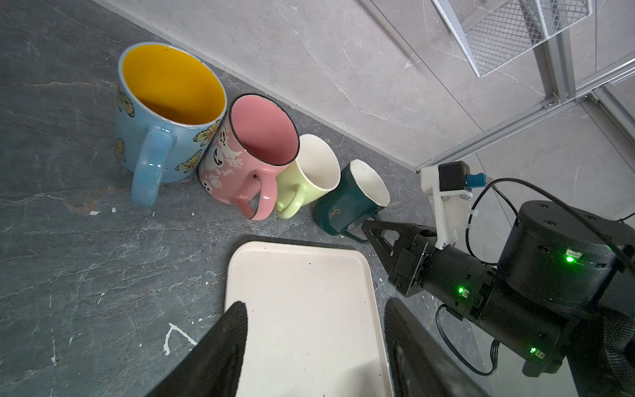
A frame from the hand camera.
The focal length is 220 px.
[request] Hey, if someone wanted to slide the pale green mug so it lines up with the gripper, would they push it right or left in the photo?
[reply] Right.
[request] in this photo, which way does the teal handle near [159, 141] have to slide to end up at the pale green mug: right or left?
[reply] Right.
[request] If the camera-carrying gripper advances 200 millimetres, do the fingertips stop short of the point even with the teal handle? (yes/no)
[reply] No.
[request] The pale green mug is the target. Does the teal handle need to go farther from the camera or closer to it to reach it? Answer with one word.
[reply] Farther.
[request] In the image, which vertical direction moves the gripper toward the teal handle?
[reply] Up.
